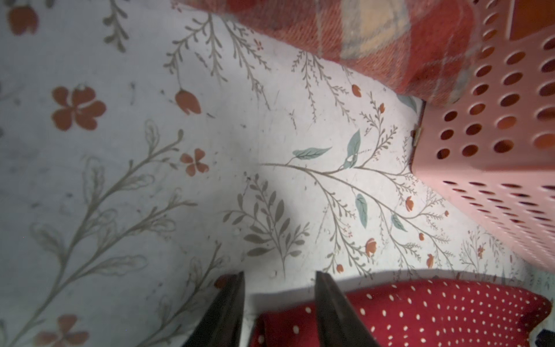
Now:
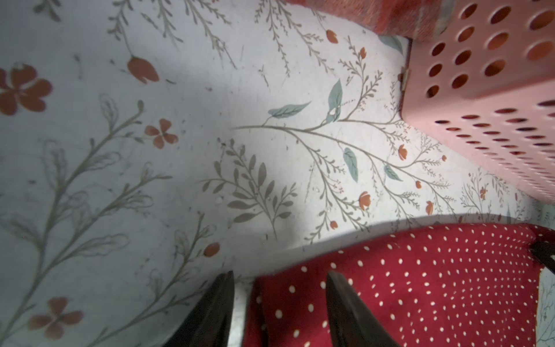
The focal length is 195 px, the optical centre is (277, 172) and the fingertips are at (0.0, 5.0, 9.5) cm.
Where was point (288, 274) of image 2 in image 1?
[292, 313]
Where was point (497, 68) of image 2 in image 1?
[506, 147]
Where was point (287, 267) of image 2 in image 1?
[291, 306]
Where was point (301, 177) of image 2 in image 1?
[314, 217]
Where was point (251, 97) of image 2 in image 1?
[279, 137]
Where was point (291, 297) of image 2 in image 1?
[294, 338]
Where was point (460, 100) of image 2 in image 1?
[470, 168]
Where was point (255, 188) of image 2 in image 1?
[272, 224]
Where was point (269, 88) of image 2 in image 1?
[296, 130]
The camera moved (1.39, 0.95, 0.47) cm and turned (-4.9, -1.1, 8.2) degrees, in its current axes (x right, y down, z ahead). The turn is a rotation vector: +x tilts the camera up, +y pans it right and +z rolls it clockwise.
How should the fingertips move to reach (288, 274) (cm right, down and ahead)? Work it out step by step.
In image 1: (292, 313)
Lens distortion: small
Corrected for the turn = (292, 313) rotated by (4.9, 1.1, -8.2) degrees = (313, 286)
Shift in x = 313 - 288 = 25 px
Pixels from centre = 313 - 277 = 36 px
Depth = (focal length * move right - pixels from centre * move ahead) / shift = (195 * 1.39 - 36 * 0.47) / 25 = (271.05 - 16.92) / 25 = 254.13 / 25 = 10.2 cm
Right of the camera ≈ 0.6 cm
Down from the camera ≈ 5.0 cm
From the fingertips = (right, down, depth) - fingertips = (0.6, 5.0, 10.2) - (0.0, 5.0, 9.5) = (0.6, 0.0, 0.7) cm
Between the fingers? maybe
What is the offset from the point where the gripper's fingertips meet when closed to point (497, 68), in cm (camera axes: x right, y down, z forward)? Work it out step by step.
In image 1: (506, 147)
Lens distortion: small, but non-square pixels can throw off triangulation
Depth by eye ≈ 10.3 cm
Right of the camera ≈ 11.7 cm
Down from the camera ≈ -5.2 cm
From the fingertips = (right, down, depth) - fingertips = (11.7, -5.2, 10.3) - (0.0, 5.0, 9.5) = (11.7, -10.2, 0.8) cm
Between the fingers? no
